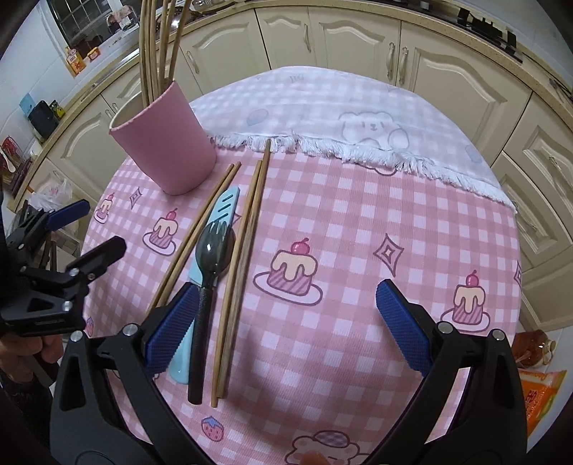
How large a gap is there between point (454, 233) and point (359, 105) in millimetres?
189

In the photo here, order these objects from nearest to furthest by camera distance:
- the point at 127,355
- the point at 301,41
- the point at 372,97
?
the point at 127,355 < the point at 372,97 < the point at 301,41

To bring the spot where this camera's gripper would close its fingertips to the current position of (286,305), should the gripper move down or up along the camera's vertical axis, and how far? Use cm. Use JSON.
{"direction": "down", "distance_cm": 2.7}

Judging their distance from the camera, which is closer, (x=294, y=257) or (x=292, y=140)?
(x=294, y=257)

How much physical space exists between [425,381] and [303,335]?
0.113 metres

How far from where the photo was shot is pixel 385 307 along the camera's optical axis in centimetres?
10.3

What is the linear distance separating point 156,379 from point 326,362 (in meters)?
0.158

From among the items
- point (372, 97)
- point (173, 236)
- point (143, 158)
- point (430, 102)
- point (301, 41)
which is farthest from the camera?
point (301, 41)

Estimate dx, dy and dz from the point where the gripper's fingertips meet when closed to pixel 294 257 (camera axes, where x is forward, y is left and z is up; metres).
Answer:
(0.045, -0.003, 0.007)

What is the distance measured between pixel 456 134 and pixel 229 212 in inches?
11.01

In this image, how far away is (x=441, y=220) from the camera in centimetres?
16.3

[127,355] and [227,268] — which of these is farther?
[227,268]

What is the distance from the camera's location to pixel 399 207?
0.177 metres

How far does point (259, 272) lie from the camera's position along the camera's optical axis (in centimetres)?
17.4

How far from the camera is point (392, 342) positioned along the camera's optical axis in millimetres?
130

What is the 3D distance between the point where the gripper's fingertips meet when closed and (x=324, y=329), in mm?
52

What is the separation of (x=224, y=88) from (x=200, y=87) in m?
0.834

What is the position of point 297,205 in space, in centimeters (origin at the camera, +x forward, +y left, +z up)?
(19.6, -0.8, 1.3)

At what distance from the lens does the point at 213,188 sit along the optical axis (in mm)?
224

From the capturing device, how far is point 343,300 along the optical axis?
0.500ft

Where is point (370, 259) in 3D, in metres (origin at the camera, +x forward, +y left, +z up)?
(0.162, -0.063, -0.030)

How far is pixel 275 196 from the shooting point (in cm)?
20.4

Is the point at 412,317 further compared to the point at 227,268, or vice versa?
the point at 227,268

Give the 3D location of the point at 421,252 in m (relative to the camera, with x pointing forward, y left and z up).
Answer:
(0.155, -0.108, -0.026)

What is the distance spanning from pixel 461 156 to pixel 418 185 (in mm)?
81

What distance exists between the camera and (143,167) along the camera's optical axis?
7.35 inches

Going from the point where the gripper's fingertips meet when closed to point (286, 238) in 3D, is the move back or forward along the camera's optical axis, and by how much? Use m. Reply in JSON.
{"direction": "forward", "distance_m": 0.054}
